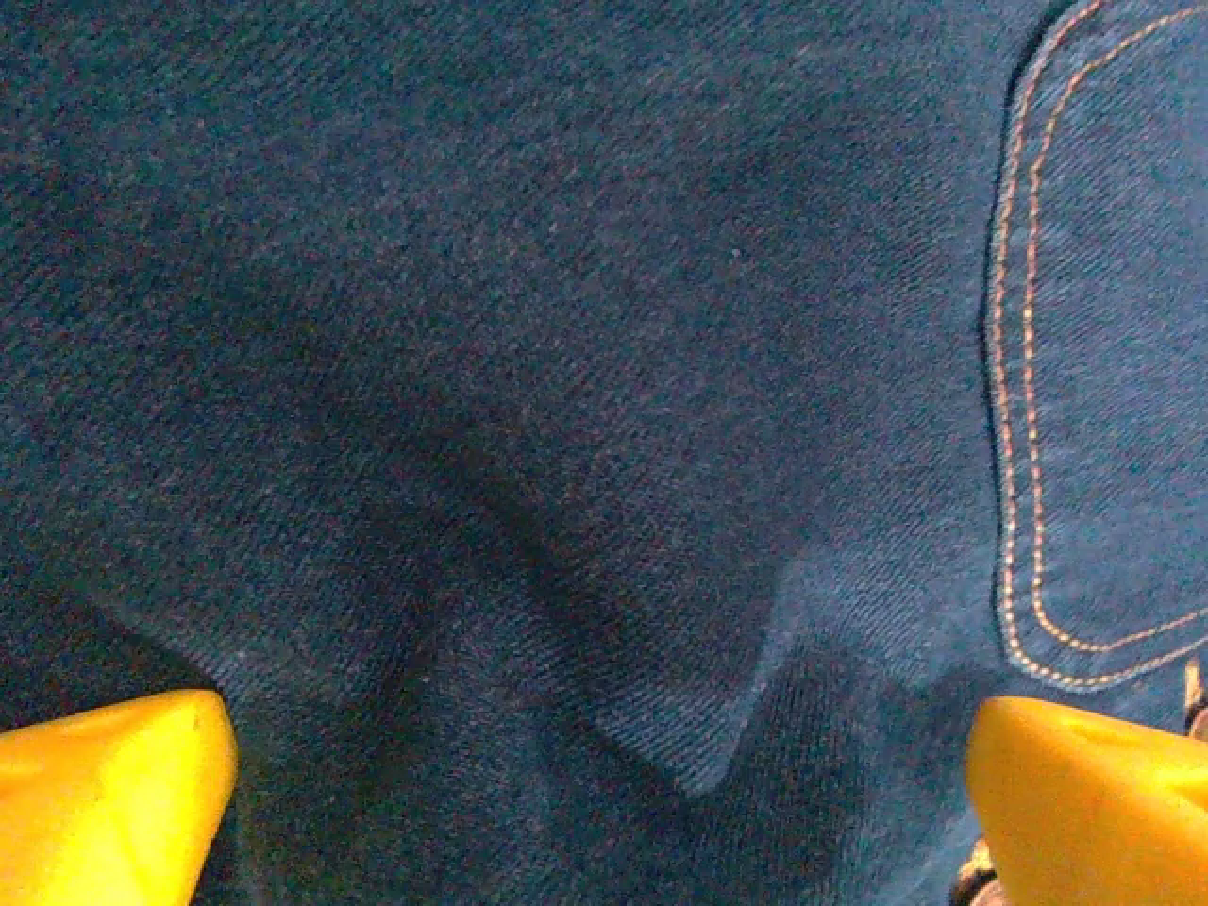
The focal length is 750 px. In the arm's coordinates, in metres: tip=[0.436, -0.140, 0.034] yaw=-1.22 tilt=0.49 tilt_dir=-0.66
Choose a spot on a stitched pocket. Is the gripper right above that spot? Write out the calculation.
Stitched pocket: at (1097, 312)
Where the gripper would land: (571, 697)
Gap right in the picture: about 0.094 m
Gap up in the picture: about 0.052 m
Picture right, in the arm's axes = (cos(yaw), sin(yaw)) = (cos(-1.22), sin(-1.22)) = (0.344, -0.939)
Picture up, in the arm's axes = (-sin(yaw), cos(yaw)) = (0.939, 0.344)
Move = gap right * picture right + gap up * picture up = 0.094 * (0.344, -0.939) + 0.052 * (0.939, 0.344) = (0.081, -0.070) m
New position = tip + move = (0.436, -0.140) + (0.081, -0.070) = (0.517, -0.210) m
Length of the move = sqrt(0.081^2 + (-0.070)^2) = 0.107 m
Lined up (within 0.02 m)? 0.107 >= 0.02, so no
